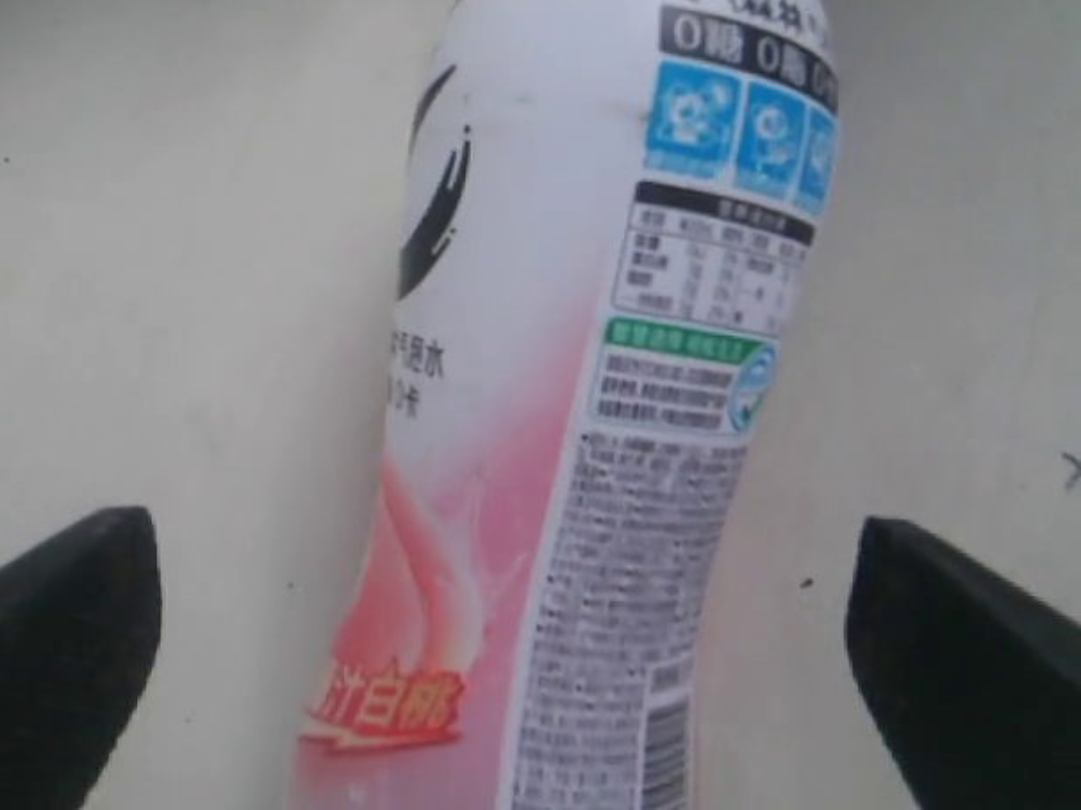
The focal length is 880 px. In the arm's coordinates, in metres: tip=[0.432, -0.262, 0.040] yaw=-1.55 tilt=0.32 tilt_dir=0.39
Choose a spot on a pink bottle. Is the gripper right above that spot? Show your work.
Pink bottle: at (548, 400)
Where the gripper would land: (520, 573)
Offset right in the image ≈ 0.003 m
Offset up in the image ≈ 0.024 m
Image right, in the arm's axes = (cos(yaw), sin(yaw)) = (cos(-1.55), sin(-1.55)) = (0.021, -1.000)
Image up, in the arm's axes = (-sin(yaw), cos(yaw)) = (1.000, 0.021)
Move = offset right * image right + offset up * image up = 0.003 * (0.021, -1.000) + 0.024 * (1.000, 0.021) = (0.024, -0.002) m
Target = tip + move = (0.432, -0.262) + (0.024, -0.002) = (0.456, -0.264) m
Length of the move = sqrt(0.024^2 + (-0.002)^2) = 0.024 m
Lined up (within 0.02 m)? 0.024 >= 0.02, so no
